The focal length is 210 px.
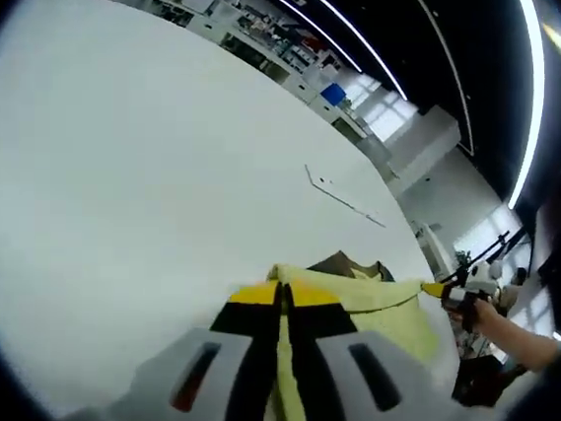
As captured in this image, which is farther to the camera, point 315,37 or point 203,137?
point 315,37

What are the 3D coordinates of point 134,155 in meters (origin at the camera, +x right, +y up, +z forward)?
(-0.125, 0.045, 0.142)

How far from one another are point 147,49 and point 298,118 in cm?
43.8

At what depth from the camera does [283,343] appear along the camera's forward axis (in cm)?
12.6

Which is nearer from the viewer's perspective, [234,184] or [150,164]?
[150,164]

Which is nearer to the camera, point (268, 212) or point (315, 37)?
point (268, 212)

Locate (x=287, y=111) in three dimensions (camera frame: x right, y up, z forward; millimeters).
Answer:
(19, 268, 524)

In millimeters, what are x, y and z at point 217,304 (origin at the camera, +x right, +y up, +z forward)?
(-42, -63, 125)

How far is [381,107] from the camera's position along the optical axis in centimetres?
501.9

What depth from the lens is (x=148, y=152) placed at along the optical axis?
154 millimetres

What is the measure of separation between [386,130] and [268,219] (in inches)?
228.63

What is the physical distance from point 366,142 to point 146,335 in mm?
2842

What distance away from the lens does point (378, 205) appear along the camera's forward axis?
561 millimetres

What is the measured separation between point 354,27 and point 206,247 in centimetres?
517.9

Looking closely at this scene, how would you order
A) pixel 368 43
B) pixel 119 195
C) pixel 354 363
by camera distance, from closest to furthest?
1. pixel 354 363
2. pixel 119 195
3. pixel 368 43

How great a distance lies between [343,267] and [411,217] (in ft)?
16.613

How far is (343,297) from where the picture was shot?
18.4 centimetres

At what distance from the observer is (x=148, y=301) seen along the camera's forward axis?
0.095 m

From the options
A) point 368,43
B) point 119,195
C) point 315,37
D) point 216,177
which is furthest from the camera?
point 315,37

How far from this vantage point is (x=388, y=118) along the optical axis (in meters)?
4.808

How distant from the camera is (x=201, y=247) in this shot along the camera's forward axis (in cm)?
14.4

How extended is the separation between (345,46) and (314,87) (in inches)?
181.82

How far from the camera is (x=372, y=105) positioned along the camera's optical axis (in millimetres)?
5227
